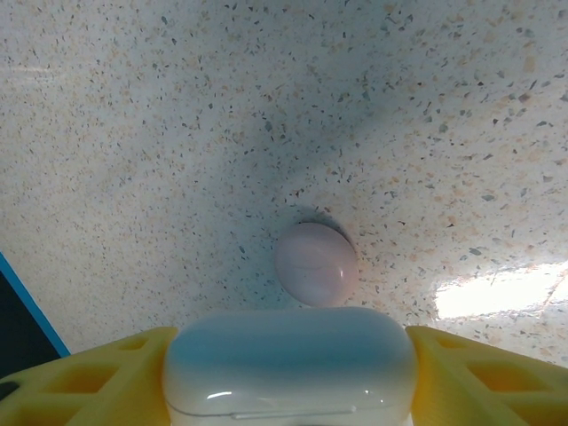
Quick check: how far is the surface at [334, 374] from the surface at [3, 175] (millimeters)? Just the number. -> 430
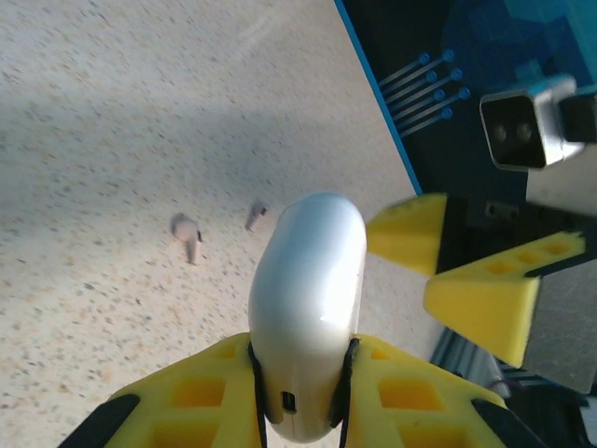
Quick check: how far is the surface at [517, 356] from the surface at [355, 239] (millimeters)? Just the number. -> 97
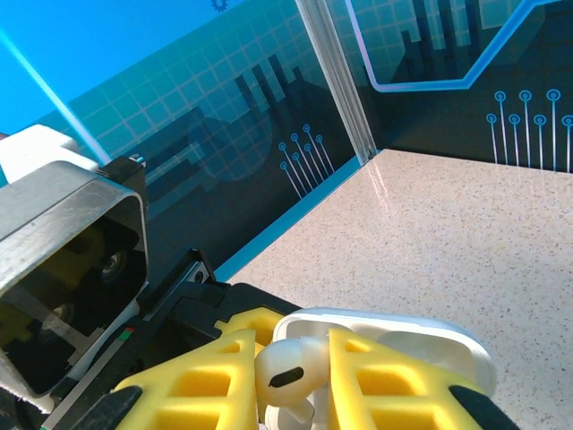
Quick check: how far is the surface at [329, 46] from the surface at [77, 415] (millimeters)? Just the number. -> 789
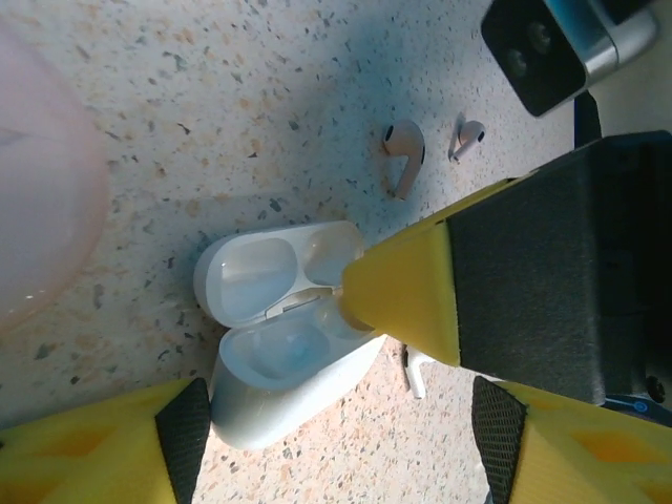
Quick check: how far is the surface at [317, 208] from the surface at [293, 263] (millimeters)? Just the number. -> 30
